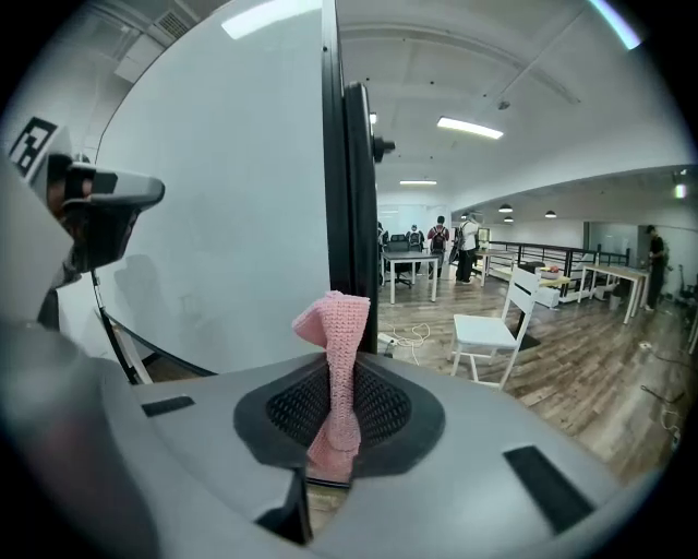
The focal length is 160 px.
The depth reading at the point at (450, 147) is 10.2ft.
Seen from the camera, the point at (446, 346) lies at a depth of 4.7ft.
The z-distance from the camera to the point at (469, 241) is 10.2ft.
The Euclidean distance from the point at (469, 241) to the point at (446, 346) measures 9.1ft.
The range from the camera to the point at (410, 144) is 11.0ft.
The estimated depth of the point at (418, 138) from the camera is 9.9ft.
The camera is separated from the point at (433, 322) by 6.2ft.
